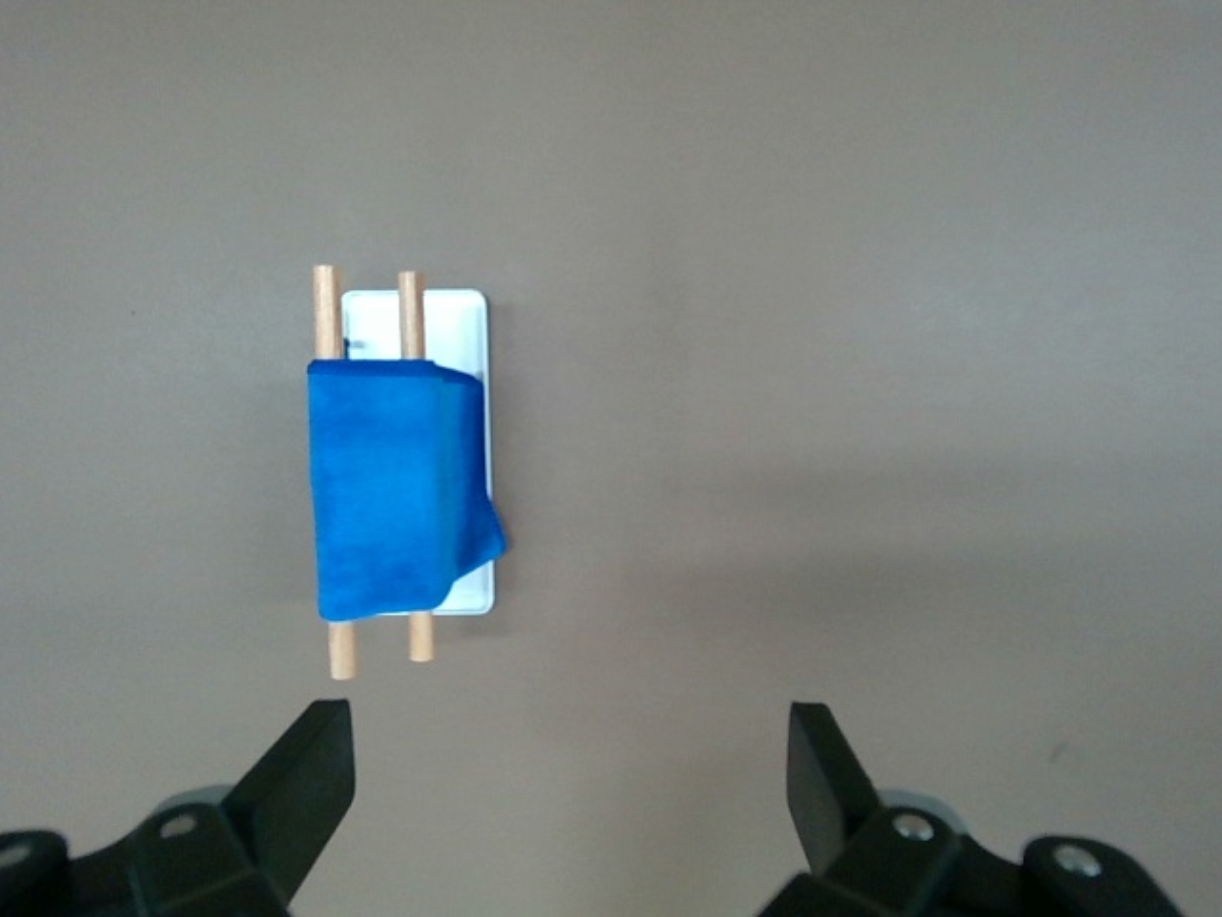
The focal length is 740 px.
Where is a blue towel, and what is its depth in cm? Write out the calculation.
Position in the image: (405, 516)
Edge pixels: (397, 361), (414, 609)
Size in pixels = √((414 - 397)² + (609 - 361)²) = 249 px
Real size ≈ 14.6 cm
Distance = focal length × real size / size in pixels = 740 × 14.6 / 249 = 43.4 cm
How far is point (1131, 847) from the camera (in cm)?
60.1
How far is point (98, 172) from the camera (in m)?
0.535
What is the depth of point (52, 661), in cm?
56.7
